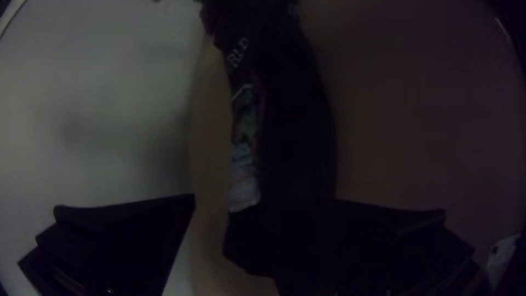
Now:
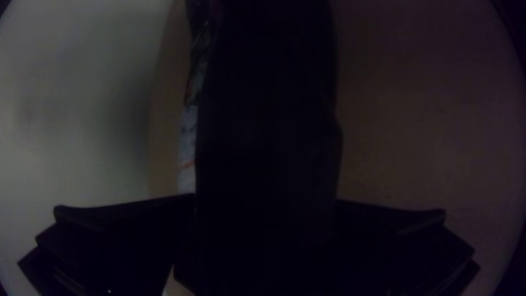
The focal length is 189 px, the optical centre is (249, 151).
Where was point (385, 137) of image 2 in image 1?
[354, 165]
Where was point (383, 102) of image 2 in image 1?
[353, 150]
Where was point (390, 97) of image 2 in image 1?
[356, 148]
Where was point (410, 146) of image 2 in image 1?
[364, 168]
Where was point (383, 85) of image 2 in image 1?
[354, 142]
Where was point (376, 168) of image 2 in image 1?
[350, 179]
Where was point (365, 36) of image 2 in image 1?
[348, 117]
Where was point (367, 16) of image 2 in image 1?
[350, 105]
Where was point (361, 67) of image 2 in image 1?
[345, 134]
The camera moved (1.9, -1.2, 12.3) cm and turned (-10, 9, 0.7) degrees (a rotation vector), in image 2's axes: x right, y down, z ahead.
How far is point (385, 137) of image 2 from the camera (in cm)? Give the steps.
Same point in image 1: (354, 165)
Lens distortion: too large to triangulate
Estimated depth ≈ 7.0 cm
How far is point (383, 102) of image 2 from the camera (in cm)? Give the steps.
Same point in image 1: (353, 150)
Lens distortion: too large to triangulate
Estimated depth ≈ 7.0 cm
